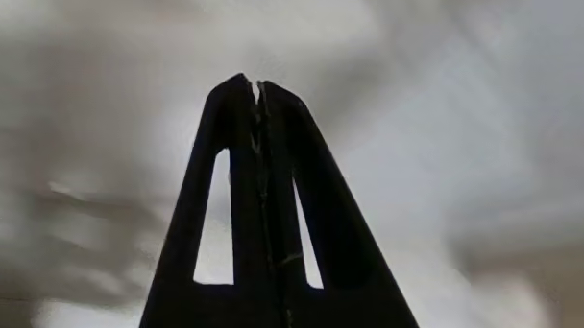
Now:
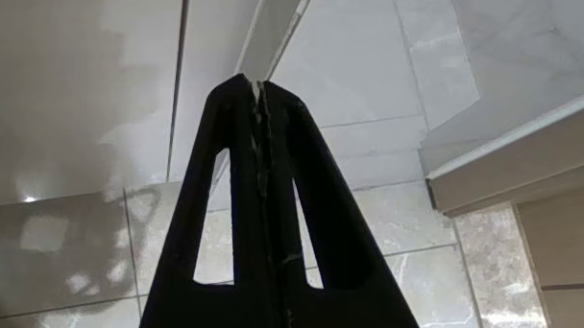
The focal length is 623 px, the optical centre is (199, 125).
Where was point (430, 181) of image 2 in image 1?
[451, 238]
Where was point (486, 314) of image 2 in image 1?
out of view
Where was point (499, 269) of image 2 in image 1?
out of view
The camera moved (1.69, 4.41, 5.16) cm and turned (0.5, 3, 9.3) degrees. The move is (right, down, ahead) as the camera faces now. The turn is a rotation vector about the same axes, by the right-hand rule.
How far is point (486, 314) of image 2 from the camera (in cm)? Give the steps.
Match in image 1: out of view, so can't triangulate
Estimated depth ≈ 103.8 cm
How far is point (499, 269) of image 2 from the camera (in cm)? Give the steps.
Match in image 1: out of view, so can't triangulate
Estimated depth ≈ 105.1 cm
